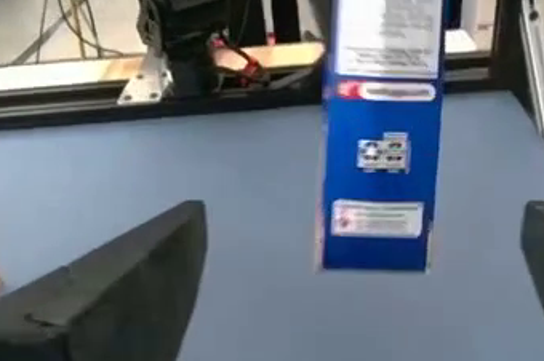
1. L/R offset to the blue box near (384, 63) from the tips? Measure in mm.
Right: 11mm.
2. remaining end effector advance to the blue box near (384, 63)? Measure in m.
0.074m.
